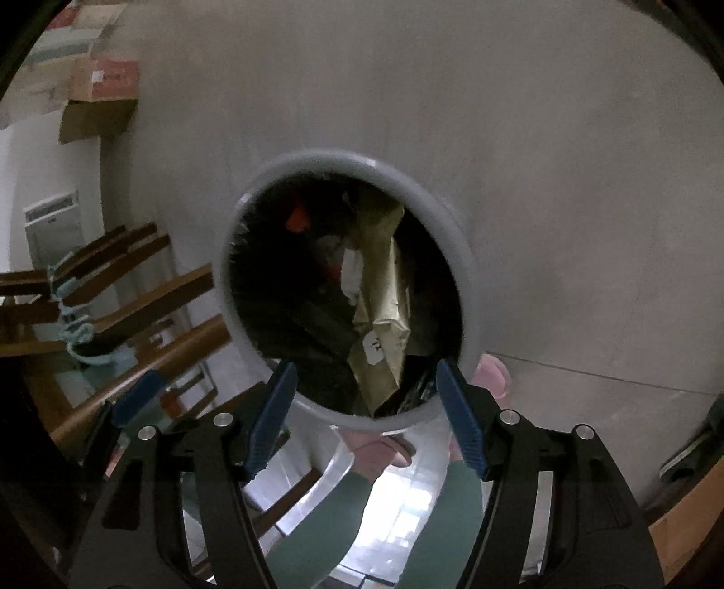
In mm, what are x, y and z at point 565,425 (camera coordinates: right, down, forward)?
(389, 252, 390)

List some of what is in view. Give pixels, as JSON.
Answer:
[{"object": "gold pouch", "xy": [385, 317]}]

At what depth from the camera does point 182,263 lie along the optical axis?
0.720 m

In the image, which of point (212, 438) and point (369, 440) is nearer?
point (212, 438)

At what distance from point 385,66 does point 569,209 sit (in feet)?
1.155

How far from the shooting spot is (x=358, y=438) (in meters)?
0.591

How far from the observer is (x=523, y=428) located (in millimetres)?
69

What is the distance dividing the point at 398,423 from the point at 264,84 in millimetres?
623

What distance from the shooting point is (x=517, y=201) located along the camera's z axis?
0.331m

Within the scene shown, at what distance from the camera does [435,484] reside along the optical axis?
23.62 inches

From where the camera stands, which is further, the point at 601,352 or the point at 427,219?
the point at 601,352

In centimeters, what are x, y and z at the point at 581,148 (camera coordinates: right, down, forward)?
(30.2, -20.6, 25.8)

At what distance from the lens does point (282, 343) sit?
0.275 meters

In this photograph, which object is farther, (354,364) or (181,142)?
(181,142)

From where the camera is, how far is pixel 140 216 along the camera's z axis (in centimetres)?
78.4

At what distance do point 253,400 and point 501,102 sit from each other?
0.434 m

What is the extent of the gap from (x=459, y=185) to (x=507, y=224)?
89 millimetres

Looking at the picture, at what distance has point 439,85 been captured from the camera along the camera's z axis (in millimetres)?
311
